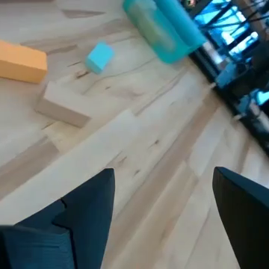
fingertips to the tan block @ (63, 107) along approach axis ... 19 centimetres
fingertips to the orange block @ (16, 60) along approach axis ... 19 centimetres
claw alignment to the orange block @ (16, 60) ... 15 centimetres to the left, 4 centimetres up
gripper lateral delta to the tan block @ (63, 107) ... 10 centimetres to the left
